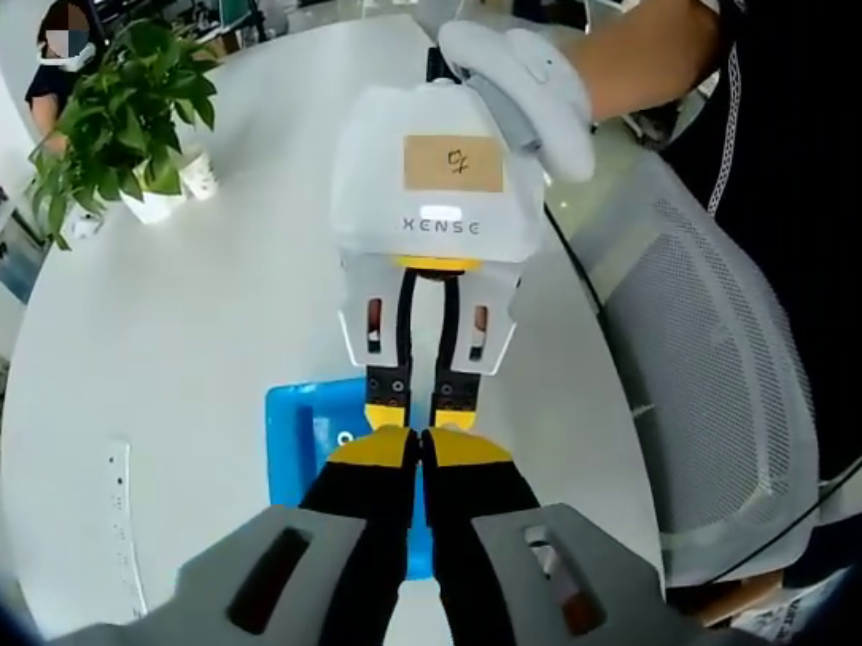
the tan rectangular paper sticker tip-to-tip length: 2.5 centimetres
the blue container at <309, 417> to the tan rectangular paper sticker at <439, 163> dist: 28.2 centimetres
